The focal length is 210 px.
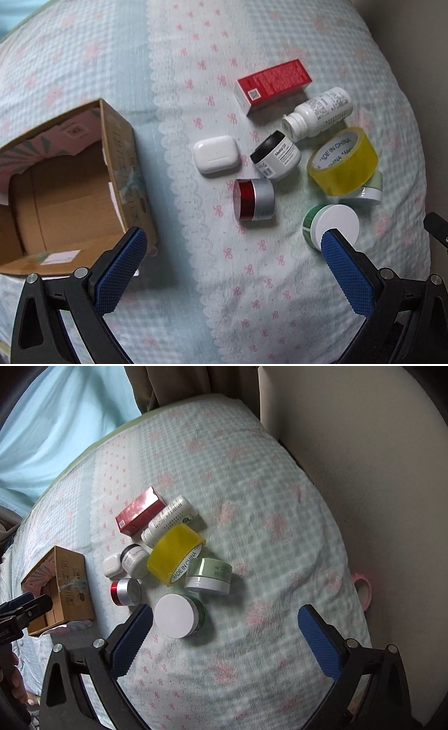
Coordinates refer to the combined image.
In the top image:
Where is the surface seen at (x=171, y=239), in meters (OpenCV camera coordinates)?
(-0.071, 0.079, 0.268)

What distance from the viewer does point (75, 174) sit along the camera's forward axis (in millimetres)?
254

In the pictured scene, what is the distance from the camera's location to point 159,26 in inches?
10.58

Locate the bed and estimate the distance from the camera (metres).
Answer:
(268, 15), 0.282 metres

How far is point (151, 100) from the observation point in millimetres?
267

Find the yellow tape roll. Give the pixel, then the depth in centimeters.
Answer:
(342, 161), 20.6 centimeters

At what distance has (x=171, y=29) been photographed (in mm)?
270

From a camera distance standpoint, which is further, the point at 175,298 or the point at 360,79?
the point at 360,79

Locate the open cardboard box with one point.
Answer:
(56, 193)

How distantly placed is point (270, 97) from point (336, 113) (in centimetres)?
9.7

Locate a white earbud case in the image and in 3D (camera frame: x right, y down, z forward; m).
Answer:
(215,154), at (-0.010, -0.035, 0.260)

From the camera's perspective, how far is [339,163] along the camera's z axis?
0.690 ft

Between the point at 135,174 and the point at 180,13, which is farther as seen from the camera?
the point at 180,13

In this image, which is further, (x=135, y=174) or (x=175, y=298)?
(x=175, y=298)

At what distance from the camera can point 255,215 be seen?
0.240m

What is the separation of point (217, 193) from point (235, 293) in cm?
14.8

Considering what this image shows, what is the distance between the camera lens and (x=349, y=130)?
245 mm

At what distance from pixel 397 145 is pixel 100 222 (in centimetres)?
52.4

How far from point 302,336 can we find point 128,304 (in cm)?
28.8

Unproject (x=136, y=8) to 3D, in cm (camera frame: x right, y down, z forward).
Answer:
(-17.9, -33.0, 26.5)

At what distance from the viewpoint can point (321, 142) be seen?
0.935 ft
